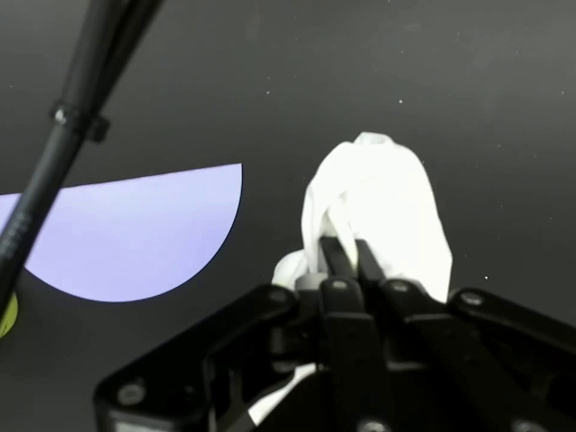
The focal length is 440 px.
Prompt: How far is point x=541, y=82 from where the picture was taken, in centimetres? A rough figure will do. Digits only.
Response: 41

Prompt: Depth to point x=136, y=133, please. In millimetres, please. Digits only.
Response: 411

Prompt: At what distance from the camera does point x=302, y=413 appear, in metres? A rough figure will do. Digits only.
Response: 0.08

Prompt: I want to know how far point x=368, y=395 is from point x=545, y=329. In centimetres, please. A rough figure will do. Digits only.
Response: 6

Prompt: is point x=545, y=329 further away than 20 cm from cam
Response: no

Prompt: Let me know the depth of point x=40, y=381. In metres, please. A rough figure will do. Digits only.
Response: 0.46

